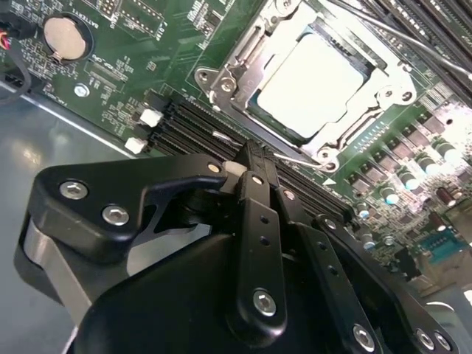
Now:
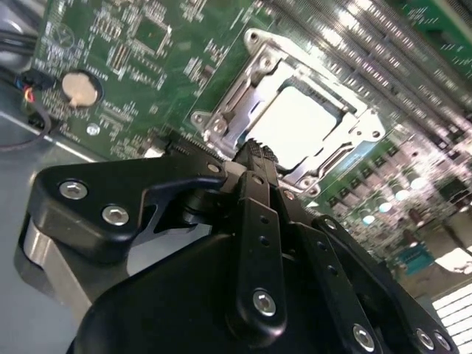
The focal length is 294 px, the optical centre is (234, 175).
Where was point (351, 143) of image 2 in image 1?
[379, 107]
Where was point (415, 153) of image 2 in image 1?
[450, 120]
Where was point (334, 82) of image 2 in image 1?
[363, 29]
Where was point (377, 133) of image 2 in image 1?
[410, 94]
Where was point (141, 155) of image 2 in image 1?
[136, 122]
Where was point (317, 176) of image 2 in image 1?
[337, 148]
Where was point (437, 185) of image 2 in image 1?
[470, 160]
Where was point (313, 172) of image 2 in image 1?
[332, 142]
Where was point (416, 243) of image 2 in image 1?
[444, 226]
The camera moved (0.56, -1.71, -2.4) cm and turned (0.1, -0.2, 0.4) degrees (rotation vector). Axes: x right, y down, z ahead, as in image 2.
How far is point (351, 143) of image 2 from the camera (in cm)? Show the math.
In image 1: (379, 107)
Lens distortion: small
With the camera's turn undone = (379, 107) rotated by (-0.1, 0.2, -0.4) degrees = (380, 106)
Parallax in y = 106 - 143 = -37 px
Pixels from centre = 106 - 175 = -69 px
Depth = (focal length * move down - pixels from centre * move ahead) / parallax = (294 * (-1.71) - (-69) * (-2.4)) / (-37) = (-502.74 - 165.6) / (-37) = -668.34 / (-37) = 18.1 cm
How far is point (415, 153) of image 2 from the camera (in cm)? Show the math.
In image 1: (450, 120)
Lens distortion: small
With the camera's turn undone = (450, 120) rotated by (-0.1, 0.2, -0.4) degrees = (451, 119)
Parallax in x = 451 - 415 = 36 px
Pixels from centre = 451 - 234 = 217 px
Depth = (focal length * move right - pixels from centre * move ahead) / parallax = (294 * 0.56 - 217 * (-2.4)) / 36 = (164.64 - (-520.8)) / 36 = 685.44 / 36 = 19.0 cm
